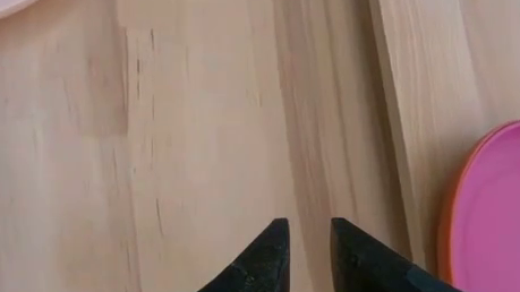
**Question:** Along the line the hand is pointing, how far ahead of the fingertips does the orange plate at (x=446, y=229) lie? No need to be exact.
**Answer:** ~109 millimetres

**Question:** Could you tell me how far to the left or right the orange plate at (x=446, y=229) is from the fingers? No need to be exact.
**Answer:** right 95 millimetres

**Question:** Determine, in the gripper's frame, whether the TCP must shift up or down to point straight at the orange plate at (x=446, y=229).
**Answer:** down

